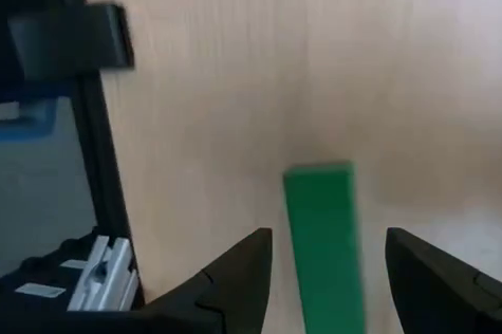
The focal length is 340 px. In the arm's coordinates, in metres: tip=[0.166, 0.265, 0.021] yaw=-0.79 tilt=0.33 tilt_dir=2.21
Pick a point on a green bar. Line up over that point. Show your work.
Green bar: pixel (319, 185)
Where the gripper would land: (339, 224)
Offset right in the image: about -0.008 m
Offset up in the image: about 0.013 m
Image right, in the arm's axes = (cos(yaw), sin(yaw)) = (cos(-0.79), sin(-0.79)) = (0.704, -0.710)
Image up, in the arm's axes = (-sin(yaw), cos(yaw)) = (0.710, 0.704)
Move = offset right * image right + offset up * image up = -0.008 * (0.704, -0.710) + 0.013 * (0.710, 0.704) = (0.004, 0.015) m
New position = tip + move = (0.166, 0.265) + (0.004, 0.015) = (0.170, 0.280) m
Distance to move = sqrt(0.004^2 + 0.015^2) = 0.016 m
Already lined up (within 0.02 m)? 0.016 < 0.02, so yes
